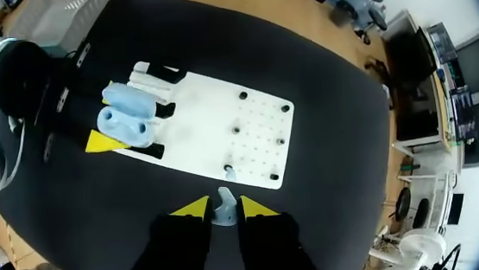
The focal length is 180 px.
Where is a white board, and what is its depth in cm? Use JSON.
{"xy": [217, 129], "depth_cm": 29.1}
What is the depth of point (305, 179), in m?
0.315
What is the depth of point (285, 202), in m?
0.301
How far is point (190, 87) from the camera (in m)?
0.291
